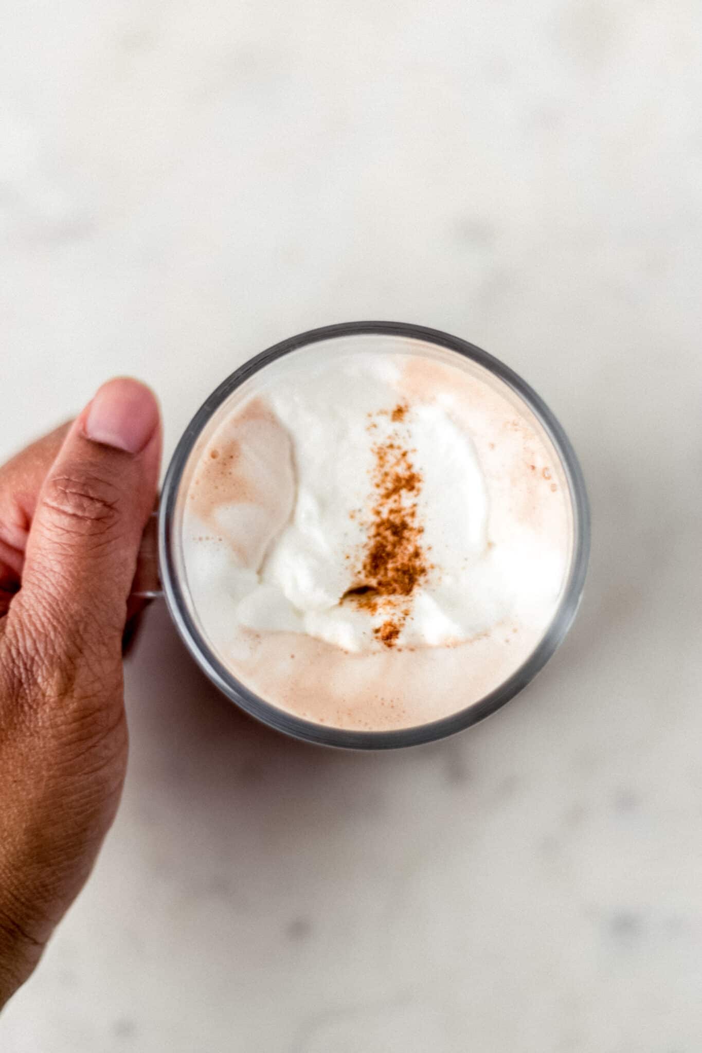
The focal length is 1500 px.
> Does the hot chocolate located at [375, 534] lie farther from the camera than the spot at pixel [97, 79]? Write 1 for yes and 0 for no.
0
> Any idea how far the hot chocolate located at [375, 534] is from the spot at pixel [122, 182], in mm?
115
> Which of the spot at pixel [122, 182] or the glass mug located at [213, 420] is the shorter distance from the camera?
glass mug located at [213, 420]
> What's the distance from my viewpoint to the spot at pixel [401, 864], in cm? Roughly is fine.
34
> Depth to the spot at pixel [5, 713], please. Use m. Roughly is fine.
0.30
